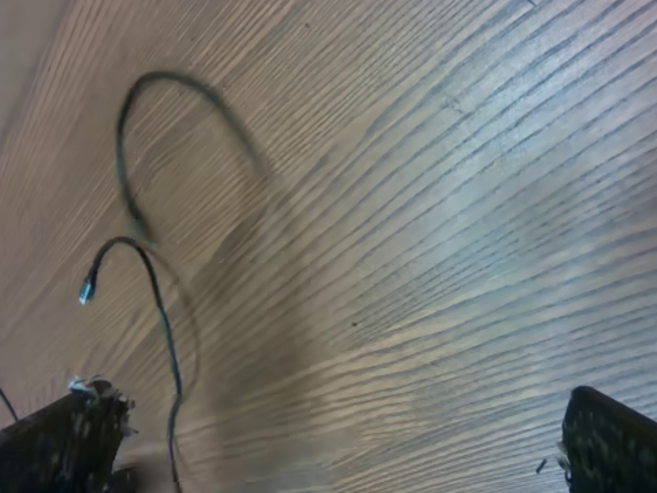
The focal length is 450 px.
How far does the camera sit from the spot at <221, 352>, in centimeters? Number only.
39.1
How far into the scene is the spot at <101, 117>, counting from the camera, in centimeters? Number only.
41.0
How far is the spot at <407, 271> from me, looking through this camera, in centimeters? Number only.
28.0
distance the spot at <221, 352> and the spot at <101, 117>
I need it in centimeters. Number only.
23.9
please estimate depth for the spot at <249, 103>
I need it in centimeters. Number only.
31.8
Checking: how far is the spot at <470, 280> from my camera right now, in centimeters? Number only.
25.9
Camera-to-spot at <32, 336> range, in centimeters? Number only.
58.1
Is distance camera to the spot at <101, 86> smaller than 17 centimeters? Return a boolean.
False
